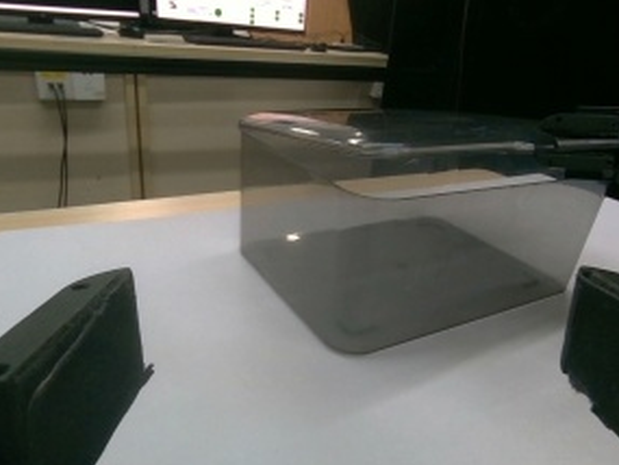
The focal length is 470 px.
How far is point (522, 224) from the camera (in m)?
0.30
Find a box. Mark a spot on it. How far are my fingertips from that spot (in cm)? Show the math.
Where the fingertips would meet: pixel (343, 290), depth ≈ 11.4 cm
Box: pixel (415, 231), depth ≈ 25.3 cm
Forward = object depth − fingertip depth = 25.3 − 11.4 = 13.9 cm
Right of the fingertips ≈ 5.1 cm
Down from the fingertips ≈ -2.2 cm
Total distance = √(forward² + right² + down²) = √(13.9² + 5.1² + (-2.2)²) = 15.0 cm
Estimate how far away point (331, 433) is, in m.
0.23
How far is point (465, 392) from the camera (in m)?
0.26
